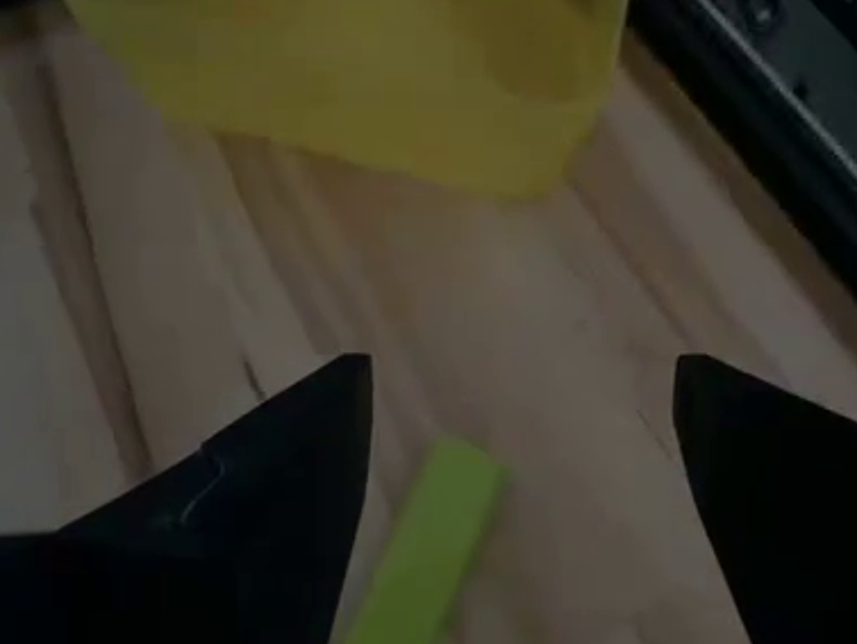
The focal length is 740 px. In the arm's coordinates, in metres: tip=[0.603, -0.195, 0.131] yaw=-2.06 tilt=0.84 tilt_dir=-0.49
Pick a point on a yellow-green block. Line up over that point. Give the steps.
Yellow-green block: at (433, 526)
Where the gripper would land: (495, 512)
Offset right in the picture ≈ -0.018 m
Offset up in the picture ≈ -0.004 m
Picture right, in the arm's axes = (cos(yaw), sin(yaw)) = (cos(-2.06), sin(-2.06)) = (-0.470, -0.883)
Picture up, in the arm's axes = (-sin(yaw), cos(yaw)) = (0.883, -0.470)
Move = offset right * picture right + offset up * picture up = -0.018 * (-0.470, -0.883) + (-0.004) * (0.883, -0.470) = (0.005, 0.018) m
Goal = tip + move = (0.603, -0.195) + (0.005, 0.018) = (0.608, -0.177) m
Length of the move = sqrt(0.005^2 + 0.018^2) = 0.019 m
Lined up before moving (within 0.02 m)? 0.019 < 0.02, so yes
